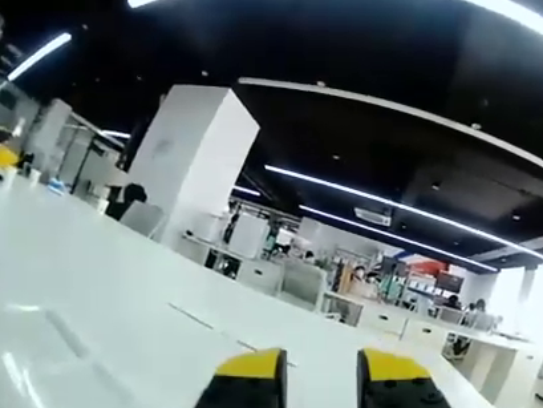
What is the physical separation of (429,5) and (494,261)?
15.713 feet

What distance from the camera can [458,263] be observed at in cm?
425.3

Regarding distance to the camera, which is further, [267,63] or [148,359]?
[267,63]

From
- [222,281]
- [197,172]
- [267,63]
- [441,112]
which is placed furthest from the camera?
[197,172]

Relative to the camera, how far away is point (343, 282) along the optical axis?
2416mm

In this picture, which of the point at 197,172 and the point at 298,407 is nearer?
the point at 298,407

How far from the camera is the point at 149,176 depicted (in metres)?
3.360

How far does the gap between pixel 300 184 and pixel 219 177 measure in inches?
72.24

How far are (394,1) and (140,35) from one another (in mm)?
3099

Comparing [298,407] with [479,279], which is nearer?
[298,407]

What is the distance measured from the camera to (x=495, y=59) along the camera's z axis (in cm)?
153.6

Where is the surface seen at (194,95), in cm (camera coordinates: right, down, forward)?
(-110.1, -149.3, 356.3)

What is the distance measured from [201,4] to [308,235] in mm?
4147

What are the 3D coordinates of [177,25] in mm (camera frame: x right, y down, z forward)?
(-1207, -2095, 2697)

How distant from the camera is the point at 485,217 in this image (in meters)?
3.766

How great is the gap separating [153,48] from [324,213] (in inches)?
158.59

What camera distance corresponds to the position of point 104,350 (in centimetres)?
26.1

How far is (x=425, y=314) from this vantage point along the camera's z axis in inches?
129.79

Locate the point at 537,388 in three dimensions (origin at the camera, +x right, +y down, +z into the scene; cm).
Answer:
(366.8, 261.7, 191.0)

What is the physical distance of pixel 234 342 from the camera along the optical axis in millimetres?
470

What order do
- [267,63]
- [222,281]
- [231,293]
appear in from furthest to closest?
[267,63] → [222,281] → [231,293]

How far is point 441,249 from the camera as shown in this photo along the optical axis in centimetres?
438.3

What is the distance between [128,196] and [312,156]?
3.036 meters
